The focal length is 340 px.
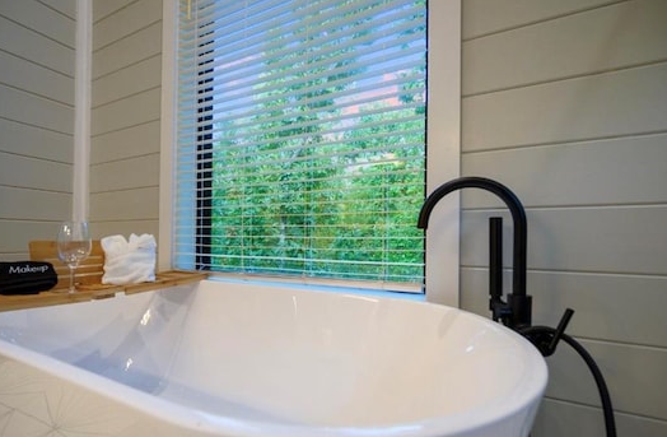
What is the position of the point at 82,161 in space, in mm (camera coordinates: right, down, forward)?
(-1612, -364, 2077)

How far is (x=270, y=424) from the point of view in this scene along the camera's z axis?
15.4 inches

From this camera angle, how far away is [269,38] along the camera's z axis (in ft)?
5.24

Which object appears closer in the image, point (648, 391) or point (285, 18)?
point (648, 391)

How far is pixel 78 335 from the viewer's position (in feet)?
4.23

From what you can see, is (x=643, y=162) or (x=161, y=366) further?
(x=161, y=366)

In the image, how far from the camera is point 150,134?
6.07 feet

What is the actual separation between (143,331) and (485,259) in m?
1.45

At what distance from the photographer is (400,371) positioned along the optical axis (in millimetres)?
1027

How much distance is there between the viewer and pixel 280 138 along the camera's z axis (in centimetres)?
156

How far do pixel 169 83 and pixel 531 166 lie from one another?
1.74 meters

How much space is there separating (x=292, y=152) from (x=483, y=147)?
78cm

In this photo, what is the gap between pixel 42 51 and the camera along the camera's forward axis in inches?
76.2

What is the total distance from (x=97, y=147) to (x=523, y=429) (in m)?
2.47

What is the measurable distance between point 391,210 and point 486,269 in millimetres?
399

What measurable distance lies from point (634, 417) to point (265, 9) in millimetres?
2003

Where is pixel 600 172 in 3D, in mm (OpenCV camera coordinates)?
(744, -125, 1008)

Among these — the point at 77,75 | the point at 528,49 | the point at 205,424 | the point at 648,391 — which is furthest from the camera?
the point at 77,75

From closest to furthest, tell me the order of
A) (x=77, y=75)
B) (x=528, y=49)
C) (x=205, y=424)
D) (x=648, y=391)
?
(x=205, y=424)
(x=648, y=391)
(x=528, y=49)
(x=77, y=75)

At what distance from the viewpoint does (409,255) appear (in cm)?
131

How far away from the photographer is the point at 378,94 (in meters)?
1.37

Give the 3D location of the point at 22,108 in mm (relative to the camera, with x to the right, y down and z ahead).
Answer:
(-1768, -619, 1833)

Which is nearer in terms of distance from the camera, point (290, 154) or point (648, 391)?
point (648, 391)
